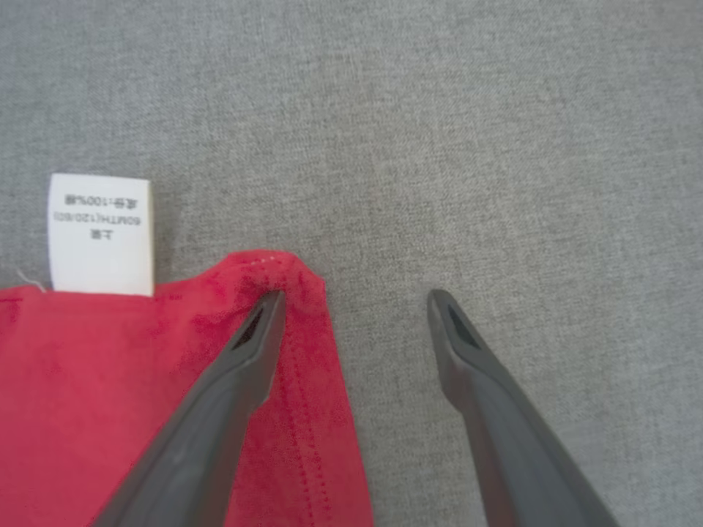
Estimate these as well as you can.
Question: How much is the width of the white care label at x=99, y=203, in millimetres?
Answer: Around 26 millimetres across.

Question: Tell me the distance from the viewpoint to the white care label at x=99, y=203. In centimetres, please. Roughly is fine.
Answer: Roughly 10 centimetres from the viewpoint.

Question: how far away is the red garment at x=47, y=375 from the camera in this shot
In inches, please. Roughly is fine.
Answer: Looks like 4 inches.

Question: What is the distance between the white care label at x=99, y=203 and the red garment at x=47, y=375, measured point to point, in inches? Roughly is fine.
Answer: Straight line: 2 inches.

